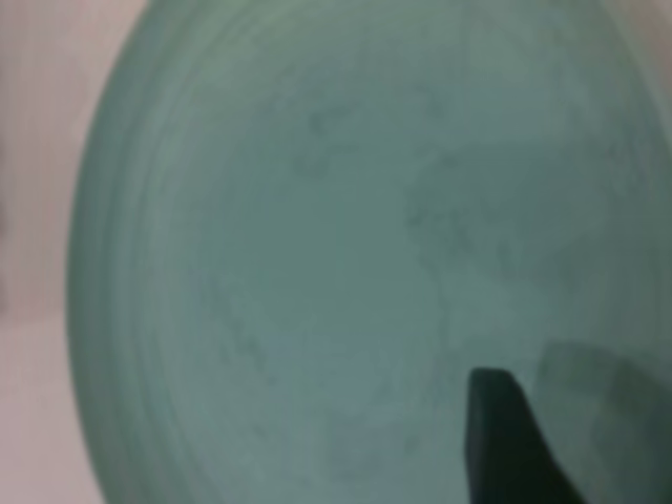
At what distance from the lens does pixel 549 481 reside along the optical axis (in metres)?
0.09

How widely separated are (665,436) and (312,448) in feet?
0.28

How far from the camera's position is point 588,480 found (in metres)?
0.13

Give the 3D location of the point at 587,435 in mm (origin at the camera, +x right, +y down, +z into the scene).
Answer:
(51, 35, 128)

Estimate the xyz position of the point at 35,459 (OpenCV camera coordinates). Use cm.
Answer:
(-12.5, 8.6, 27.4)

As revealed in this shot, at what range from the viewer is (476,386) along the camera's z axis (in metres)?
0.12

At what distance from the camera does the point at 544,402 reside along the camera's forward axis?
13.3 cm

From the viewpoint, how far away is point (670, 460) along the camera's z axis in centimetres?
12.1

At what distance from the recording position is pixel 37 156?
276mm

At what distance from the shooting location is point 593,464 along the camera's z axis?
0.13m

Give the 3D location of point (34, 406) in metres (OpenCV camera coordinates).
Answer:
(-0.126, 0.064, 0.276)

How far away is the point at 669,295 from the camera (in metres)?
0.12

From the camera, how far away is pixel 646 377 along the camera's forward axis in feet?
0.40
